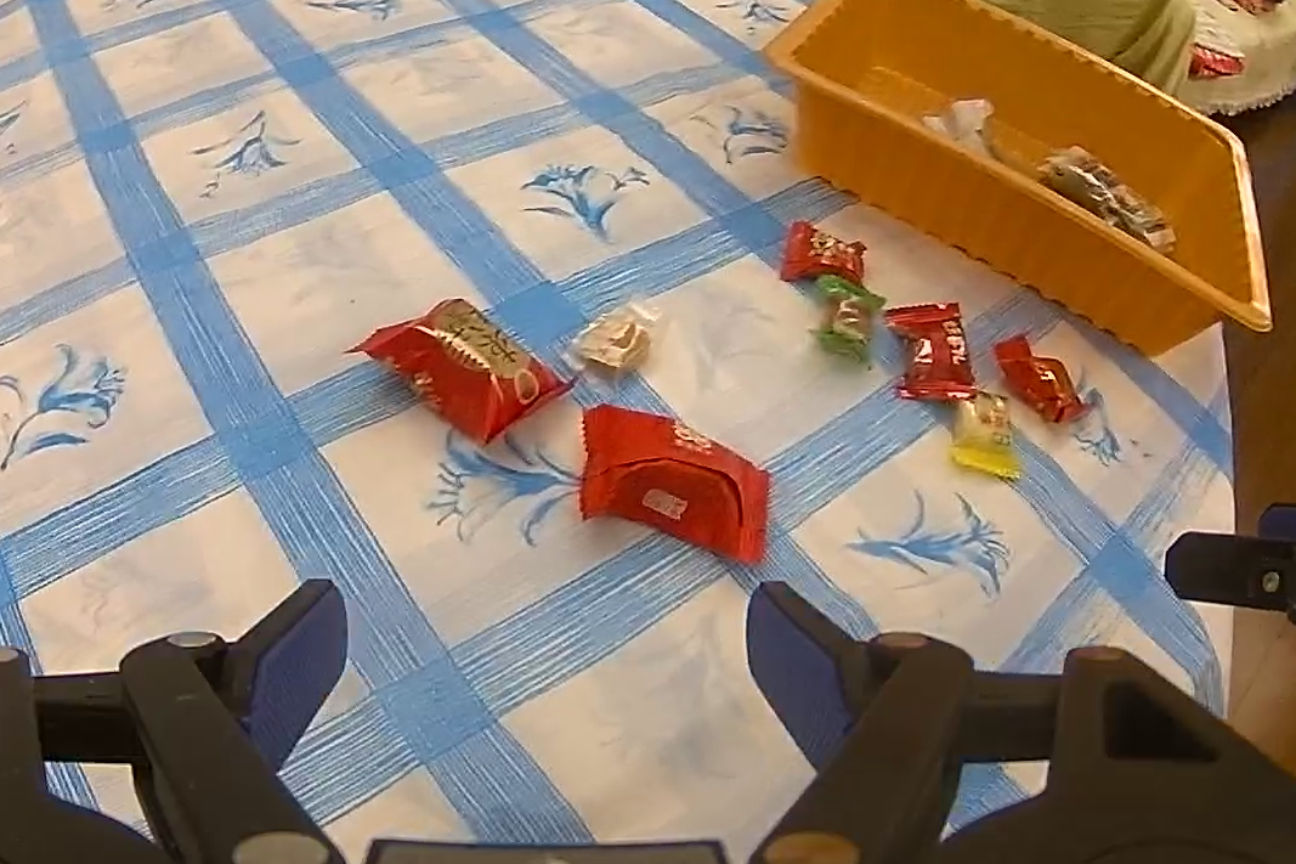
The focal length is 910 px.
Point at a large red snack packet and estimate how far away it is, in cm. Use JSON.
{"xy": [655, 470], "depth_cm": 28.0}
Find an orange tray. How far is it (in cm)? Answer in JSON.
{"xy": [890, 43], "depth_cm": 51.8}
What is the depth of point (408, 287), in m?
0.358
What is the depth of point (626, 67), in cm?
49.0
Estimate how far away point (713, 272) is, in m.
0.381
